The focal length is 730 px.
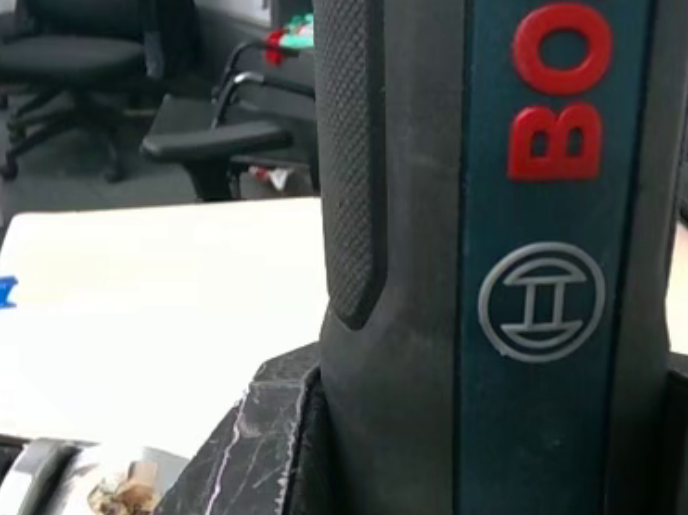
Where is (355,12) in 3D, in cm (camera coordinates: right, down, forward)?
(0.1, -2.1, 6.2)

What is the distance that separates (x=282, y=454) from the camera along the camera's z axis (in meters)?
0.066

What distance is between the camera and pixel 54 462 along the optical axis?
251 mm

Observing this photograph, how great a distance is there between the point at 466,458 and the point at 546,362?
0.041 ft

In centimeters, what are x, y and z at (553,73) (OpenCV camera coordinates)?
(1.7, -1.5, 5.8)

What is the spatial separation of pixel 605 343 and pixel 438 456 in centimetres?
1.9

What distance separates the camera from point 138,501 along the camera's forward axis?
0.245 m

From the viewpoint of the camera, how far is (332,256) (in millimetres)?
71

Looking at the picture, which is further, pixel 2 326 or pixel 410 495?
pixel 2 326

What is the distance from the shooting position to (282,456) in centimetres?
6.6

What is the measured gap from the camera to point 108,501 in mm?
243

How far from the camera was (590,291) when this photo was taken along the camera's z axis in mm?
63

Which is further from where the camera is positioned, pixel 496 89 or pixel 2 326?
pixel 2 326

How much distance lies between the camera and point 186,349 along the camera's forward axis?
0.454m

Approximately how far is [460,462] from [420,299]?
0.67 inches

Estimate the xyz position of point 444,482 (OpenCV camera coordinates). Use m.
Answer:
(0.010, 0.022, 0.070)

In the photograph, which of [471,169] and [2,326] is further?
[2,326]

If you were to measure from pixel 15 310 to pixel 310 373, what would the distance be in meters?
0.464

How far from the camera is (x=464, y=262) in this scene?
6.2 cm

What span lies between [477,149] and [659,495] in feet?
0.152

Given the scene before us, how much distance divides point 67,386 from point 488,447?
39.5 centimetres
